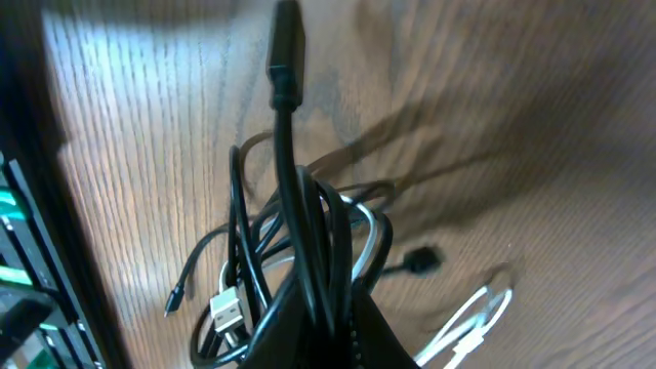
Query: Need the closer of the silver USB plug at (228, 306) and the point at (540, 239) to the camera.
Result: The silver USB plug at (228, 306).
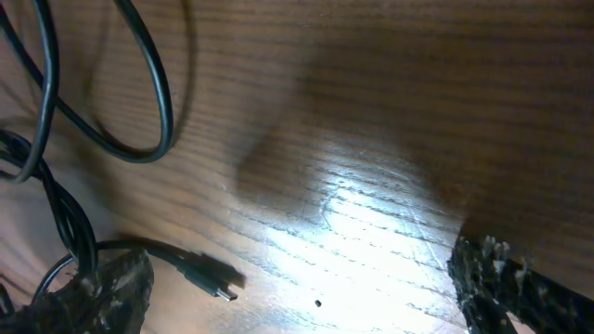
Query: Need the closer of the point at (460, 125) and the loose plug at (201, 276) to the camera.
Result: The point at (460, 125).
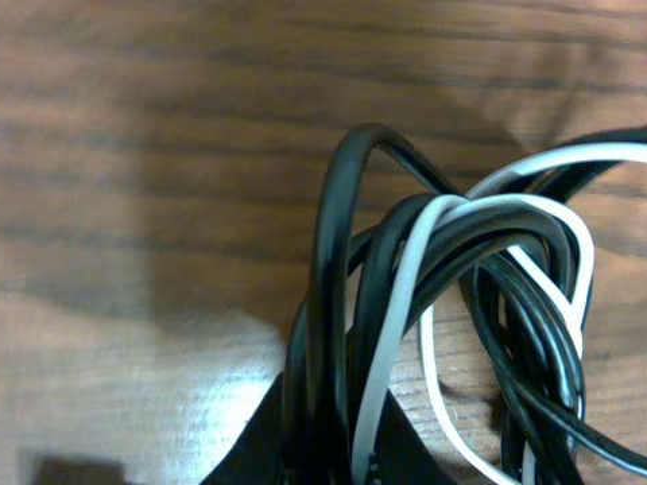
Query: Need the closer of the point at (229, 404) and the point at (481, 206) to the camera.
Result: The point at (481, 206).
